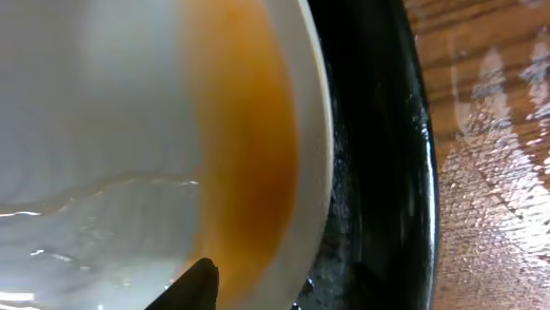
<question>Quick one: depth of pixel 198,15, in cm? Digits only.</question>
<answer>9.1</answer>
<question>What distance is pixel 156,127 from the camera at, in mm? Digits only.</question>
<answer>103</answer>
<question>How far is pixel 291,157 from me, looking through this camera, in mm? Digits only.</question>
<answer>100</answer>
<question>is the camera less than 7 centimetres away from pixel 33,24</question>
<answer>No.</answer>
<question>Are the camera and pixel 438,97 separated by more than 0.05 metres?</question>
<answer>Yes.</answer>
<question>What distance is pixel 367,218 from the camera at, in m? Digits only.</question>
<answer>0.099</answer>
